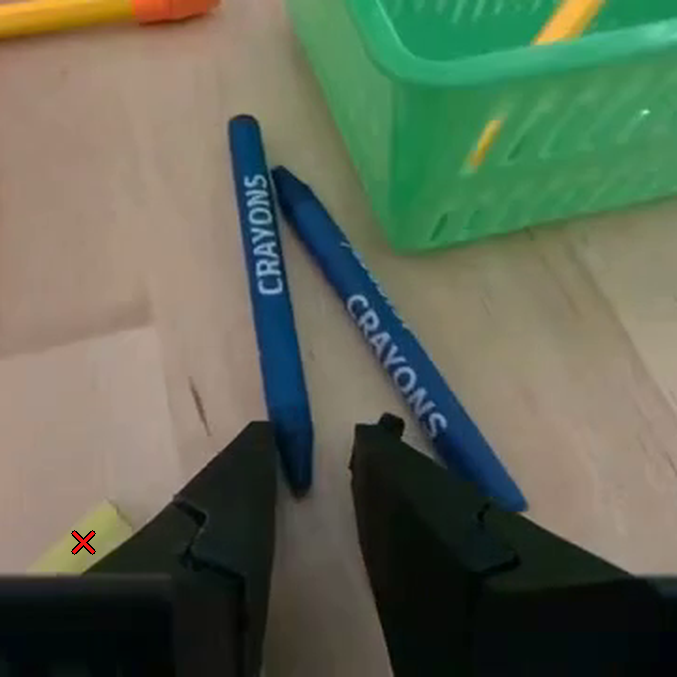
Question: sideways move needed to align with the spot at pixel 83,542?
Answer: left by 0.042 m

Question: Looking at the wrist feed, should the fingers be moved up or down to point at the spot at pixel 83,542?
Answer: down

